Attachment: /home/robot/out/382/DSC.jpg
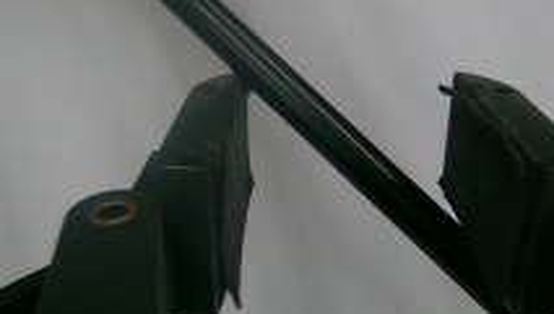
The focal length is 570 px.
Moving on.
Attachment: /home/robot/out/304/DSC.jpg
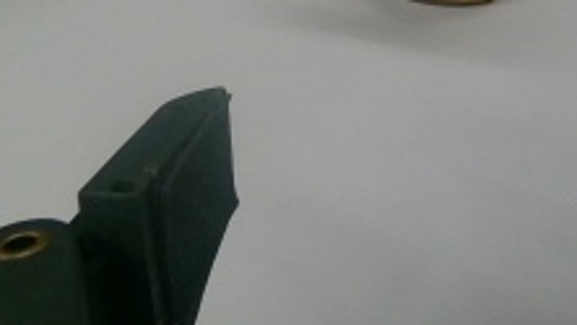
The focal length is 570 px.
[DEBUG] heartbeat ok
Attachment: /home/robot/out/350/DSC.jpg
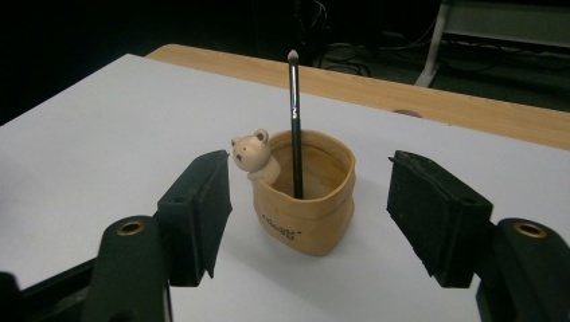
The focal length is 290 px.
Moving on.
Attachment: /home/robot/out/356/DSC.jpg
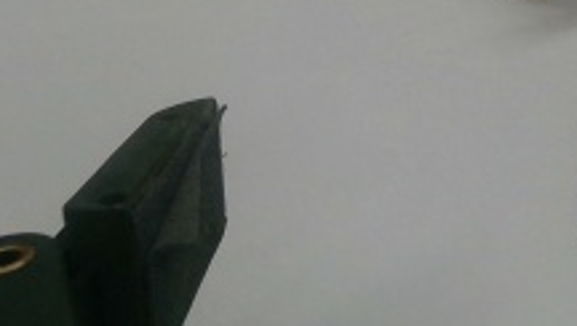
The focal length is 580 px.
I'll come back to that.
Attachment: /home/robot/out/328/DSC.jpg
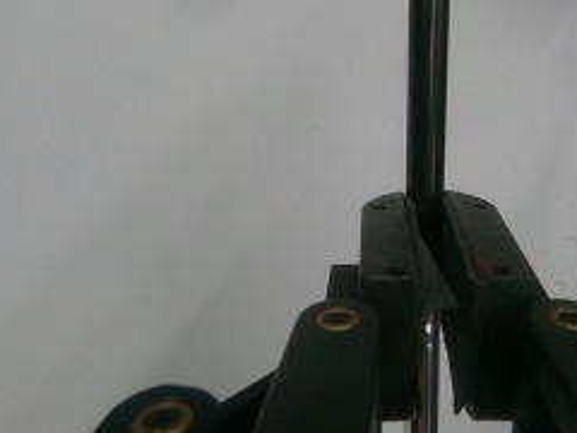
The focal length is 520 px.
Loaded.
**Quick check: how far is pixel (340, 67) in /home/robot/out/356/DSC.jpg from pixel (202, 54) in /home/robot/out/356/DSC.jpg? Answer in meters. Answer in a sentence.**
It comes to 0.070 meters.

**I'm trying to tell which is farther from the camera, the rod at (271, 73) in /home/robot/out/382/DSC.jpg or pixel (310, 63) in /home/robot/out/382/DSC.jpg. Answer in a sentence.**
That would be pixel (310, 63) in /home/robot/out/382/DSC.jpg.

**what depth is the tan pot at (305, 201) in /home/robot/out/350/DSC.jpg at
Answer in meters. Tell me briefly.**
0.187 meters or so.

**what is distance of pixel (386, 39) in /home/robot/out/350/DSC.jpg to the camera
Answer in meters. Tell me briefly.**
Maybe 1.882 meters.

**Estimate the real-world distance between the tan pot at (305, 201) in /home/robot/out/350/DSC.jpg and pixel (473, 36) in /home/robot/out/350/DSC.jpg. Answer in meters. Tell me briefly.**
approx 1.685 meters

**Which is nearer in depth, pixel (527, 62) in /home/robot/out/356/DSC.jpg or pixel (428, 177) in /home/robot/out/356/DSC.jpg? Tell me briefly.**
Pixel (428, 177) in /home/robot/out/356/DSC.jpg.

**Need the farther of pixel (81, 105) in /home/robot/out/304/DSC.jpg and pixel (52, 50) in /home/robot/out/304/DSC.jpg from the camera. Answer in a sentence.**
Pixel (52, 50) in /home/robot/out/304/DSC.jpg is deeper.

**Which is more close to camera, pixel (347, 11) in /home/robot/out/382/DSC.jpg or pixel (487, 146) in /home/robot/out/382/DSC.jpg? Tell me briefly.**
Pixel (487, 146) in /home/robot/out/382/DSC.jpg, it seems.

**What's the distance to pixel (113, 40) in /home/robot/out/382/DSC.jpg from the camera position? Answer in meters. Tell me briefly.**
0.201 meters from the camera.

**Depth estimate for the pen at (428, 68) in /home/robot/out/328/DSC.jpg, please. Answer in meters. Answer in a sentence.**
Its depth is about 0.080 meters.

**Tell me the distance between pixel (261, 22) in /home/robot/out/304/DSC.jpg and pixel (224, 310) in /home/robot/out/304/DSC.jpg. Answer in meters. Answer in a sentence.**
It's about 0.156 meters.

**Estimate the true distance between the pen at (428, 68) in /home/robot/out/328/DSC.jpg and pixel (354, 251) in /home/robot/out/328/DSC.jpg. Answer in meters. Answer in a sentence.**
I get 0.138 meters.

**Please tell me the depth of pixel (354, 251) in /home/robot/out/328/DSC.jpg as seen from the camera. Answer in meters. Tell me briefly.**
0.213 meters.

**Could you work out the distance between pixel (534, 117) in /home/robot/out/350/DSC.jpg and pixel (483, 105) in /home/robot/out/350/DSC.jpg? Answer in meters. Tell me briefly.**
Looks like 0.055 meters.

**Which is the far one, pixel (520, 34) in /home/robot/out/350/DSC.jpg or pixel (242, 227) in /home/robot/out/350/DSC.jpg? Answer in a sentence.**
Pixel (520, 34) in /home/robot/out/350/DSC.jpg is further away.

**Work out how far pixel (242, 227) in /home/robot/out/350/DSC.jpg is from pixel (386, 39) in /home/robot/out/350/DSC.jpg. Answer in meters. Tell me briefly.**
About 1.950 meters.

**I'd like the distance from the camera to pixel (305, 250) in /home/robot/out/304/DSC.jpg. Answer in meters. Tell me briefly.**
0.181 meters, roughly.

